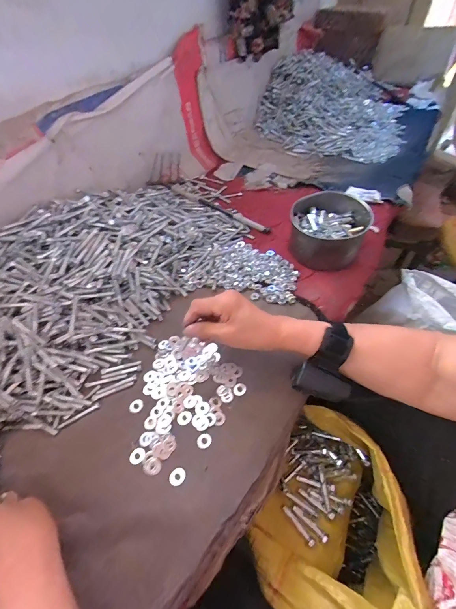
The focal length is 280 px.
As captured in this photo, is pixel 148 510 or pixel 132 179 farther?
pixel 132 179

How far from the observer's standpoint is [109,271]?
0.463 meters

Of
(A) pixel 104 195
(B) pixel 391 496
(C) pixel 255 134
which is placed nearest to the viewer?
(B) pixel 391 496

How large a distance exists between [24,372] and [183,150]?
665 millimetres

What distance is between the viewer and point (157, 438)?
363mm

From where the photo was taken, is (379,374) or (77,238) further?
(77,238)

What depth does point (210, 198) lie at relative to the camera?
2.305 feet

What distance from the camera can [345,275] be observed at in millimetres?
519

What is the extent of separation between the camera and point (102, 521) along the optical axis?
0.307 metres

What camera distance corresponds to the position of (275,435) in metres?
0.376

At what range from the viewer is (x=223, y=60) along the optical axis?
73.7 cm

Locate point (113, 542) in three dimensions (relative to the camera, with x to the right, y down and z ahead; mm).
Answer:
(-119, 247, 295)

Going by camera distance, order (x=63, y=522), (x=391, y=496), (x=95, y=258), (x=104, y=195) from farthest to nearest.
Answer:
(x=104, y=195) → (x=95, y=258) → (x=391, y=496) → (x=63, y=522)

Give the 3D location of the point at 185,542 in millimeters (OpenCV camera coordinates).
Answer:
(-45, 254, 303)

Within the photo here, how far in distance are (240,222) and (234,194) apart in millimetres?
134

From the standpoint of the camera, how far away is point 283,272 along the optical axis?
0.526 m

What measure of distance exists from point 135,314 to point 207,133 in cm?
61.1

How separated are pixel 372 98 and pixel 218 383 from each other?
45.73 inches

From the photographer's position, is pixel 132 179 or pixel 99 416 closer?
pixel 99 416

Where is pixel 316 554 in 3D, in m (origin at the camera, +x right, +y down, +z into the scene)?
(0.123, 0.347, 0.394)

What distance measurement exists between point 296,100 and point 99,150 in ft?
2.267

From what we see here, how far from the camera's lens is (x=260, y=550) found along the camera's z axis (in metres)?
0.377

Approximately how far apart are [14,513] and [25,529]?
21 millimetres
